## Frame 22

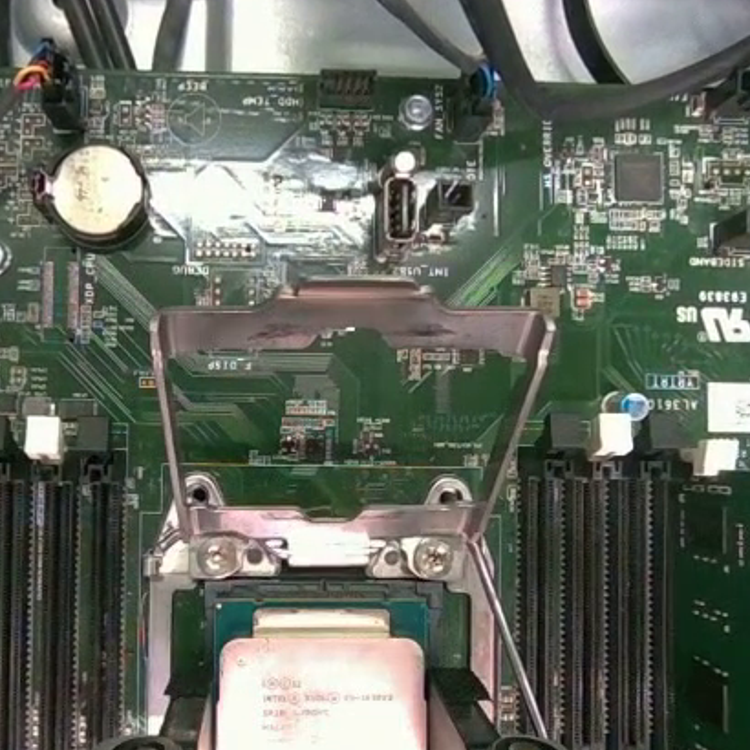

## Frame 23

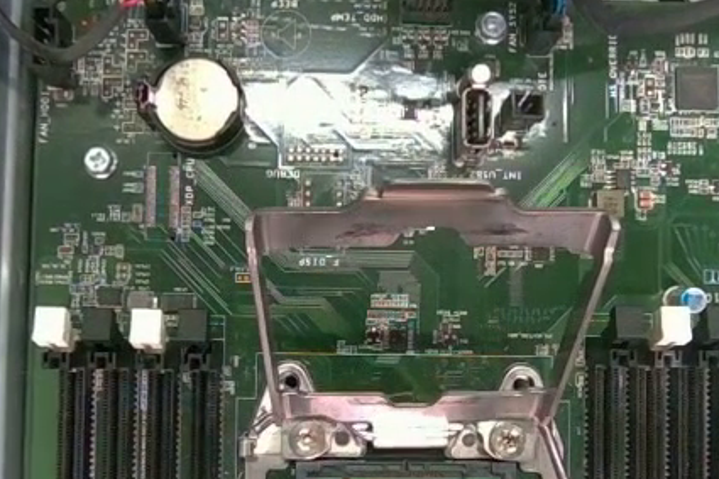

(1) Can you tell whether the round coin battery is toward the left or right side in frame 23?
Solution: left
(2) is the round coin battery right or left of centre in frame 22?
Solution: left
